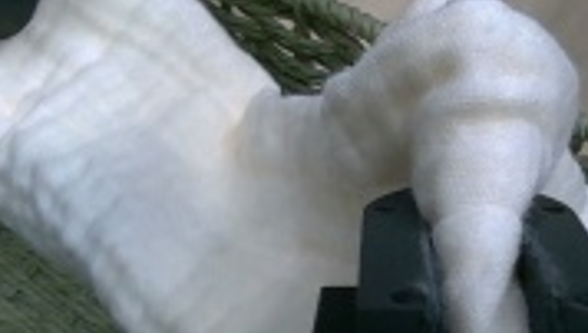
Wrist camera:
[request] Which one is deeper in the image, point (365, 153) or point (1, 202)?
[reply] point (1, 202)
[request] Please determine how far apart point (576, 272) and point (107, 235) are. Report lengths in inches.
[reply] 4.2
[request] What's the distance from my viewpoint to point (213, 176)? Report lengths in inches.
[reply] 6.6
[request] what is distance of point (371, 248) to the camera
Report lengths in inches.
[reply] 3.5
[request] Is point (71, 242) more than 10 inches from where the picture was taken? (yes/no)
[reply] no
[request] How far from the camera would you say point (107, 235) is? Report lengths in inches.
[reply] 6.2
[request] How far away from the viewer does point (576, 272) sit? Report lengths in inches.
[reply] 3.1
